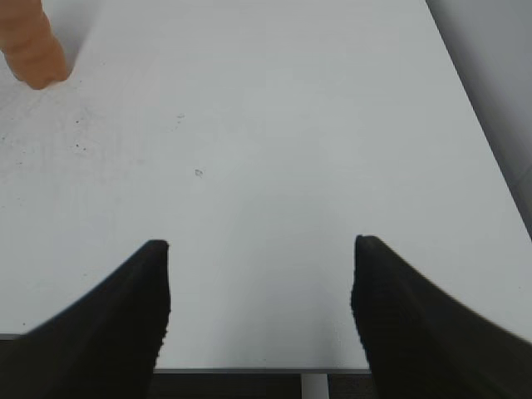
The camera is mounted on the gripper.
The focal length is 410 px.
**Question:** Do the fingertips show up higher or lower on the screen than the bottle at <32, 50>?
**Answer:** The fingertips are lower in the picture.

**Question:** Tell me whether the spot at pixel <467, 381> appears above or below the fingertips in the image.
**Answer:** In the image, the spot at pixel <467, 381> is below the fingertips.

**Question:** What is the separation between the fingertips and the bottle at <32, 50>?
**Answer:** Around 0.423 m, I'd say.

